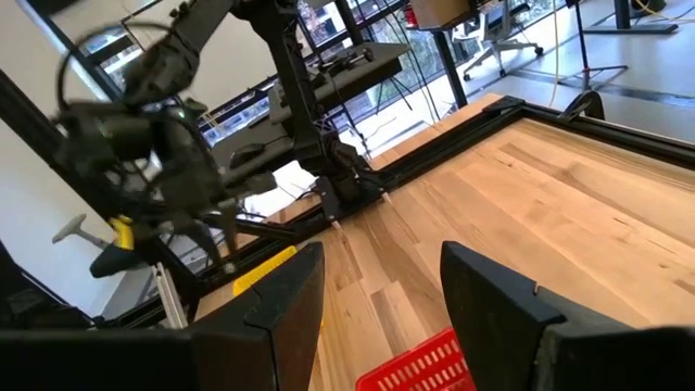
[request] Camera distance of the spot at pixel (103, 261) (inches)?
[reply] ~86.0 in.
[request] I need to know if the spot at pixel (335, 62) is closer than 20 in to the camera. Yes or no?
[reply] No.
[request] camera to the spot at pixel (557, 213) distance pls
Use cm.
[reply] ~44.7 cm.
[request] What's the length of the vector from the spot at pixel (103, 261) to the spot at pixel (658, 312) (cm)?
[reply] ~265.0 cm.
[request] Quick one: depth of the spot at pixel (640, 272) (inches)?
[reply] ~13.4 in.
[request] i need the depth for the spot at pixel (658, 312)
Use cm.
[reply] ~30.5 cm.
